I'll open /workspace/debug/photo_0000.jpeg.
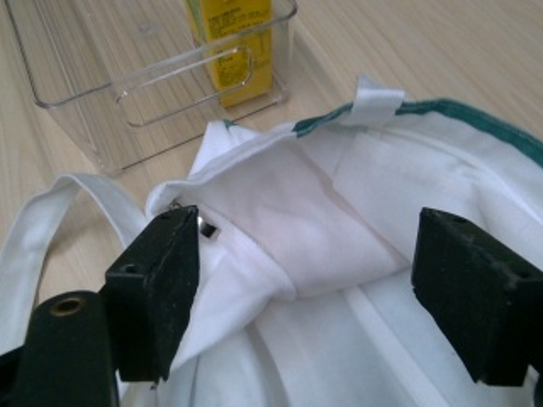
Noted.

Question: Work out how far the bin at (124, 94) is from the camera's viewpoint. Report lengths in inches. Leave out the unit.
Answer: 8.0

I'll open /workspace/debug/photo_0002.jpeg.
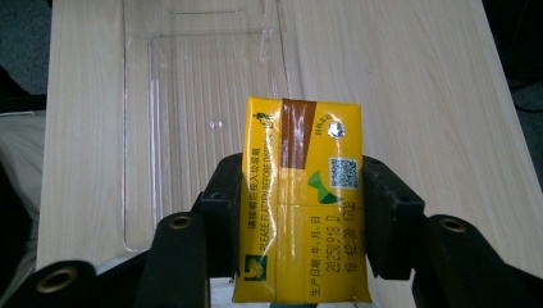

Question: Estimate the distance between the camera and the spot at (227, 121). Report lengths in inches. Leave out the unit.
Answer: 13.3

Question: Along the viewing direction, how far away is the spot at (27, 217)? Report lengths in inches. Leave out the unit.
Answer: 15.0

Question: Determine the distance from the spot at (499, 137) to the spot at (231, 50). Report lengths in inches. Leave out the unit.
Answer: 15.0

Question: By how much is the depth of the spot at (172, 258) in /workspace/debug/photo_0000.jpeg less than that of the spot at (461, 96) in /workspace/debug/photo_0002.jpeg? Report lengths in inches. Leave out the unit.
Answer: 12.0

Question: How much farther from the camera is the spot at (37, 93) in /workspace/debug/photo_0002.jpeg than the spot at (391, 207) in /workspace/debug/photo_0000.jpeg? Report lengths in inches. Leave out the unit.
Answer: 27.4

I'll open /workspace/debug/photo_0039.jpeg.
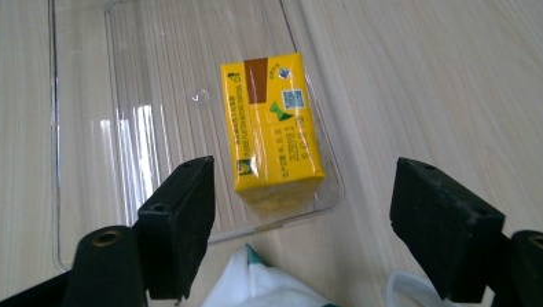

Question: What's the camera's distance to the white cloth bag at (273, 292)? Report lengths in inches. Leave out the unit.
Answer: 7.4

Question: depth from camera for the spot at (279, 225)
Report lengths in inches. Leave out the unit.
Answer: 9.2

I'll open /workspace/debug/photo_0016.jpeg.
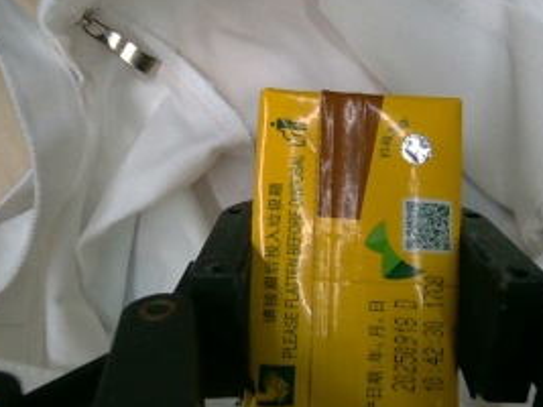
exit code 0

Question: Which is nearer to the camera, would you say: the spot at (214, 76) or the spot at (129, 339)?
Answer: spot at (129, 339)

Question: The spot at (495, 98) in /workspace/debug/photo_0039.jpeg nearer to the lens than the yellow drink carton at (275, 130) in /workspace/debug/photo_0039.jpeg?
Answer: no

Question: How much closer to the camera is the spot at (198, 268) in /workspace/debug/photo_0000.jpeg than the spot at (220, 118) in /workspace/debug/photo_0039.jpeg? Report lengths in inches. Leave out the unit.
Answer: 6.4

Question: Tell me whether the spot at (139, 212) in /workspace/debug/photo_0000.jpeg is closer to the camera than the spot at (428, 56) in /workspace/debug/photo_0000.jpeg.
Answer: yes

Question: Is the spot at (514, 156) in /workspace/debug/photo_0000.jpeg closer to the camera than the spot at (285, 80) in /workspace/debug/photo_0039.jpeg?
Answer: no

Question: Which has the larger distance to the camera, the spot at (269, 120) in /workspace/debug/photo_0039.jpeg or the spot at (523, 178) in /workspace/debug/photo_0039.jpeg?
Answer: spot at (523, 178) in /workspace/debug/photo_0039.jpeg

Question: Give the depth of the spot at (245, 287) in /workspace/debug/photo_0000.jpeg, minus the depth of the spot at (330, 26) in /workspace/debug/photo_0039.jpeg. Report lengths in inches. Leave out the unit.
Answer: -4.1

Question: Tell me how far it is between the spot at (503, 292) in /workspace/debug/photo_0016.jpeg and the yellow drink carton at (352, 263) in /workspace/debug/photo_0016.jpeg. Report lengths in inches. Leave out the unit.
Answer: 1.0

